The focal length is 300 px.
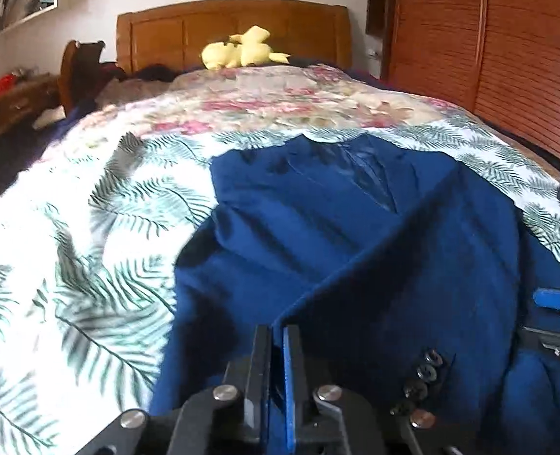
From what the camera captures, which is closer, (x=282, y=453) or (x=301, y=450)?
(x=301, y=450)

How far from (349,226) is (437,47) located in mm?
1334

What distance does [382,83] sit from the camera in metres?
1.455

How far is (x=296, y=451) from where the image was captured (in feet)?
0.184

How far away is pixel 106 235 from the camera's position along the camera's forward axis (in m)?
0.301

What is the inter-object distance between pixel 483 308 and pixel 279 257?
176mm

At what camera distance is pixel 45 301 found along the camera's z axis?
0.663 feet

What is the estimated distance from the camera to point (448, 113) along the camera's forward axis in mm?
756

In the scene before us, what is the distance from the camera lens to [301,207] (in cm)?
31.9

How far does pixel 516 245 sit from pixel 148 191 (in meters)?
0.479

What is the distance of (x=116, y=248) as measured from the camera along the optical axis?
0.930 feet

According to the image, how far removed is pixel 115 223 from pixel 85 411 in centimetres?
24.3

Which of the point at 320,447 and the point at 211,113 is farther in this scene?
the point at 211,113

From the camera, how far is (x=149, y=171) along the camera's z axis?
0.455 metres

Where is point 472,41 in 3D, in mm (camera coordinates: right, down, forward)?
(787, -797, 862)

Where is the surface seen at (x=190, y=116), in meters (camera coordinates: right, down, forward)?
(-0.247, -0.314, 0.766)

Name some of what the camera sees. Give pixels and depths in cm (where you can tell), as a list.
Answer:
- wooden wardrobe [524,56]
- palm-leaf sheet [87,274]: 24.6 cm
- yellow plush toy [245,53]: 143.0 cm
- large navy blue suit jacket [359,235]: 30.0 cm

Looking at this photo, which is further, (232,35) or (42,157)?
(232,35)
